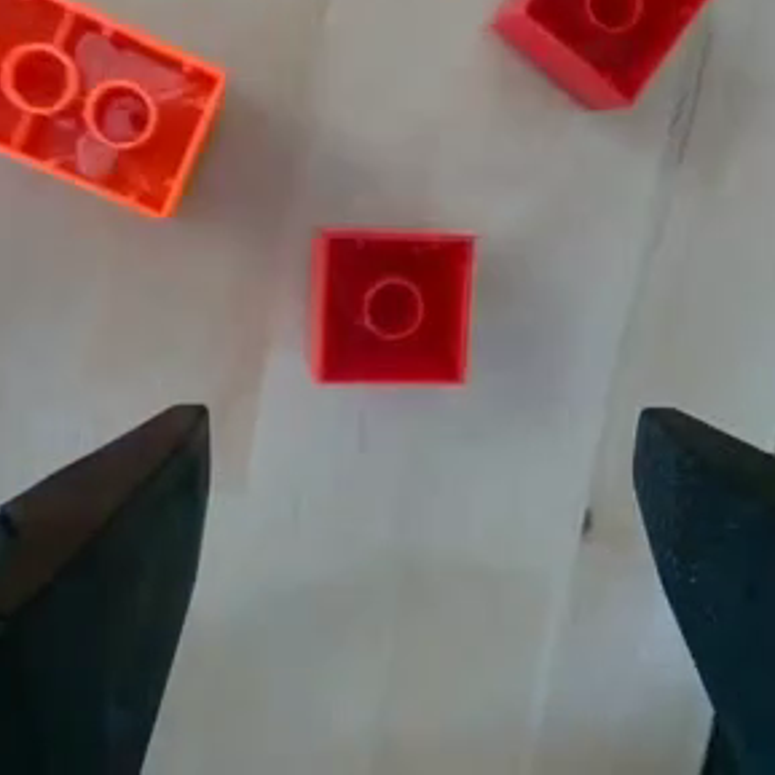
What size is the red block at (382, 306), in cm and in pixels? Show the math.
Real span ~ 3.3 cm
Opposite edges: (311, 305), (469, 309)
Span in the image = sqrt((469 - 311)**2 + (309 - 305)**2) = 158 px
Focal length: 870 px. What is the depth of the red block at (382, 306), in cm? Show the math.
Depth = focal length * real span / span in the image = 870 * 3.3 / 158 = 18.2 cm
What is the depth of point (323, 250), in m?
0.178
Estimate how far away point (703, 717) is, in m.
0.239
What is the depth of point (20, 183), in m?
0.186
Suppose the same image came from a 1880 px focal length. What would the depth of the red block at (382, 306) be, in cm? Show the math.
Depth = focal length * real span / span in the image = 1880 * 3.3 / 158 = 39.3 cm
